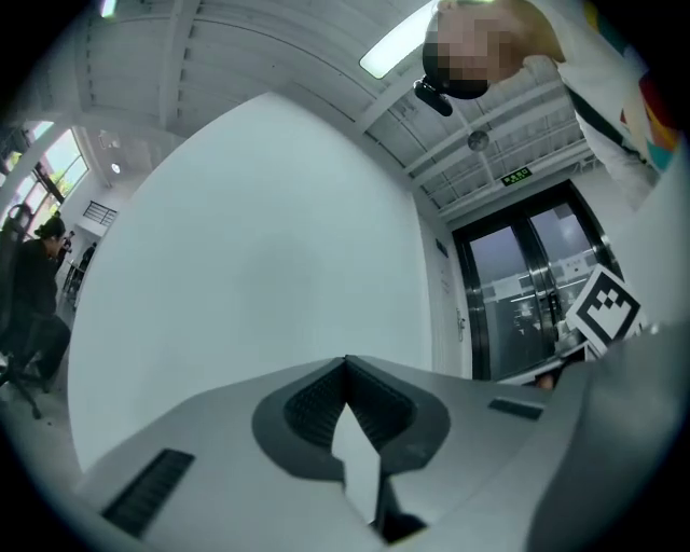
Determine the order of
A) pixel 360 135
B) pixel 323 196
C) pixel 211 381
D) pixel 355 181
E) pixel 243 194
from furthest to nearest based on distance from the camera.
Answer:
pixel 360 135 > pixel 355 181 > pixel 323 196 > pixel 243 194 > pixel 211 381

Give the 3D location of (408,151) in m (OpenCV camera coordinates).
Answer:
(0.623, -1.241, 1.318)

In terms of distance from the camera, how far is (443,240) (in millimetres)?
1643

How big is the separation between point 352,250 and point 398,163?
1.423m

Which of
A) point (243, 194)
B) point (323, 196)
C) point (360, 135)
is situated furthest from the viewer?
point (360, 135)

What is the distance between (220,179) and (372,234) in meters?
0.661

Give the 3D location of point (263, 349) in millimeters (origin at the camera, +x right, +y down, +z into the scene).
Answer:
(-207, 187, 367)

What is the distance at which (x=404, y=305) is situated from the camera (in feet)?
2.590

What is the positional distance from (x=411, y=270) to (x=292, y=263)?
0.709 metres

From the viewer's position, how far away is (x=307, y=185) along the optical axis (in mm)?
605

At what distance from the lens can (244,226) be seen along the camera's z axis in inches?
16.32

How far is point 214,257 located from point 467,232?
2.577 meters

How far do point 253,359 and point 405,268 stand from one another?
0.828 meters

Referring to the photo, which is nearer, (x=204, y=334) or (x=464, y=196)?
(x=204, y=334)

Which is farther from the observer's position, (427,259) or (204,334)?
(427,259)

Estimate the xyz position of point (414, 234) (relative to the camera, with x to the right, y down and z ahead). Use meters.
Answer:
(0.499, -0.302, 1.097)

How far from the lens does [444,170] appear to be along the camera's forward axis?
1.413 metres

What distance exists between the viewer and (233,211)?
1.321 ft

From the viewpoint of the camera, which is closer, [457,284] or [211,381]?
[211,381]

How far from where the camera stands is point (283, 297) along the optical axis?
0.438 metres

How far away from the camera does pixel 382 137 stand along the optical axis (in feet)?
4.046

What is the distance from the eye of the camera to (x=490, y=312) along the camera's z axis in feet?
4.800

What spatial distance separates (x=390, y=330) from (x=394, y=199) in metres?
0.884
